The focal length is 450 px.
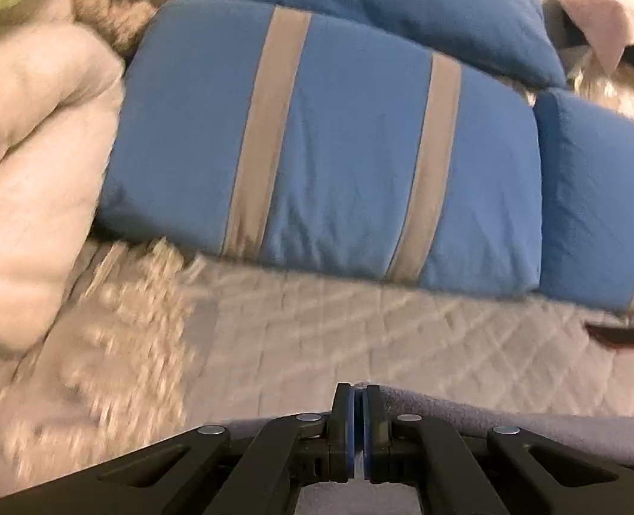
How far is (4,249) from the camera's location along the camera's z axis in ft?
0.977

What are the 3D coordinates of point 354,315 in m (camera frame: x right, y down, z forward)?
(0.041, 0.063, 0.480)

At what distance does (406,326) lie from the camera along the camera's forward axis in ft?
1.565

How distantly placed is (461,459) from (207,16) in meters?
0.569

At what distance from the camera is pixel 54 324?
341mm

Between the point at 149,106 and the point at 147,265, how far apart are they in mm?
183

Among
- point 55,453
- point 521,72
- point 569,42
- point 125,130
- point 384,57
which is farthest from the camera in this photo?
point 569,42

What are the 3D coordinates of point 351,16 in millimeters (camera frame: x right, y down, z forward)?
(44, -367, 607)

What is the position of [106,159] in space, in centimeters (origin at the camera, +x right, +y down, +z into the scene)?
(-22.8, -10.9, 43.6)

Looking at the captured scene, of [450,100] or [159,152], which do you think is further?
[450,100]

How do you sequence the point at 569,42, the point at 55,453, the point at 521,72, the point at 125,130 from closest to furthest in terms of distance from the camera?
the point at 55,453
the point at 125,130
the point at 521,72
the point at 569,42

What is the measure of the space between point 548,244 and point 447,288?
17.6 centimetres

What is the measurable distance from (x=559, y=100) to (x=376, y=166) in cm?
33.2

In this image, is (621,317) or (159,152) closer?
(159,152)

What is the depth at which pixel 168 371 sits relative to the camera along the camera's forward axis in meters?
0.322

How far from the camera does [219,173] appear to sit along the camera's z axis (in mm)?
487

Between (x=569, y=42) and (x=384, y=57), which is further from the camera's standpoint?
(x=569, y=42)

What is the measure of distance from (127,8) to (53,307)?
41.3 centimetres

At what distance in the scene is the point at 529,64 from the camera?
2.035ft

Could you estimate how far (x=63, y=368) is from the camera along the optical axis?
277 millimetres

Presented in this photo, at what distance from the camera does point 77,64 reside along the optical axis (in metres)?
0.344

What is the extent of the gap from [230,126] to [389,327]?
28.5 centimetres

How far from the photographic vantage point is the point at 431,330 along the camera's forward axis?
0.473 metres
